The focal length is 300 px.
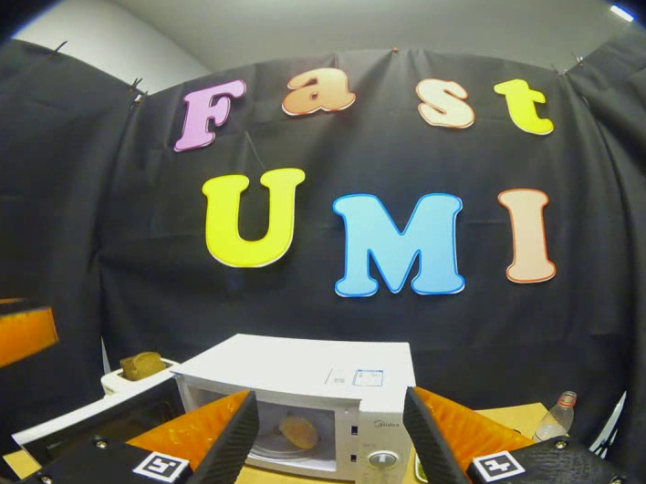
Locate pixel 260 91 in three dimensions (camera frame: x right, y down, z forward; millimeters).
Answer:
(-221, -611, 890)

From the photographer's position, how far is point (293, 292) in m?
0.786

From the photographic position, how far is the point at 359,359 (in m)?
0.497

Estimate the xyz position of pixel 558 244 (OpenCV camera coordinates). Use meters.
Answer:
(0.693, -0.015, 0.653)

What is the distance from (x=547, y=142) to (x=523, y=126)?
0.100m

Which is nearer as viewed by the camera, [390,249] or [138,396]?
[138,396]

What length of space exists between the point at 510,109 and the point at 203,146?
103.6 centimetres

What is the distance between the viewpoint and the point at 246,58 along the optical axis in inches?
68.33

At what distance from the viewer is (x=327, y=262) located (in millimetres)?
782

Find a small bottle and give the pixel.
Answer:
(558,413)

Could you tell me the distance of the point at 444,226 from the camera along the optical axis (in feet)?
2.443

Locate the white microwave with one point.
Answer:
[305, 375]

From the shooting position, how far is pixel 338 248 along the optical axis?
781 mm

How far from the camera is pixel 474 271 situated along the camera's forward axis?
2.332ft

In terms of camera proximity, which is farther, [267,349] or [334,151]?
[334,151]

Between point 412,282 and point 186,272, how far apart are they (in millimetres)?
669

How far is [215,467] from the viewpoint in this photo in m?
0.067

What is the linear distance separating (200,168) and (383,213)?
60.1cm

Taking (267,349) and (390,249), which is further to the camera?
(390,249)
